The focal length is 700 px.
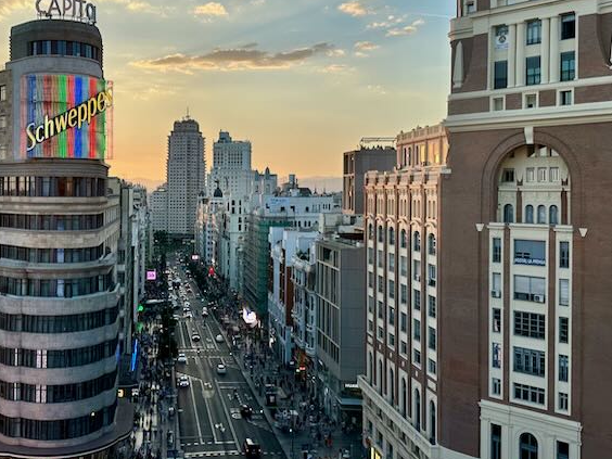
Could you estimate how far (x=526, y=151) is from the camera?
56.9 metres

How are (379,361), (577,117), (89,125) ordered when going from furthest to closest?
1. (379,361)
2. (89,125)
3. (577,117)

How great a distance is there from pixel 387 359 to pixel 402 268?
10761 millimetres

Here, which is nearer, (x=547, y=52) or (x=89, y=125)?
(x=547, y=52)

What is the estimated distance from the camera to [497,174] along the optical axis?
2274 inches

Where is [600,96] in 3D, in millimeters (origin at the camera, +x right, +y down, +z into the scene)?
(20844, -9583, 51861)

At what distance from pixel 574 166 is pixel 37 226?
45341 mm

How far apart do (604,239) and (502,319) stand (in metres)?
10.1

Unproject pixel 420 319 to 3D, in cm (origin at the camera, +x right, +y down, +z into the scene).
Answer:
(1044, 824, 6704)

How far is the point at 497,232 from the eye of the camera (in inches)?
2259

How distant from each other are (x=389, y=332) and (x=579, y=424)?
25666 millimetres

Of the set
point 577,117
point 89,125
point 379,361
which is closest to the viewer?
point 577,117

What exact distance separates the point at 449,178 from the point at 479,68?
928 centimetres

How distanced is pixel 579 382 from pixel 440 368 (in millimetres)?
12013

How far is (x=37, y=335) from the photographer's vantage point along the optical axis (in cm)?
6192

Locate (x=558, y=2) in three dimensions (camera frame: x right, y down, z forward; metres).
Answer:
(18.62, -16.89, 53.33)

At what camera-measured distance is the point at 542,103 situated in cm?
5476

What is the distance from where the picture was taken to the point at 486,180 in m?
57.9

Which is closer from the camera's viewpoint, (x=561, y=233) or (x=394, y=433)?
(x=561, y=233)

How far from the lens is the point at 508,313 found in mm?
56756

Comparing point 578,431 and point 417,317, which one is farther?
point 417,317

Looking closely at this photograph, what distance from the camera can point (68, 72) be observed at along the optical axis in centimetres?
6425

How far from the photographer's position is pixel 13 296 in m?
62.6
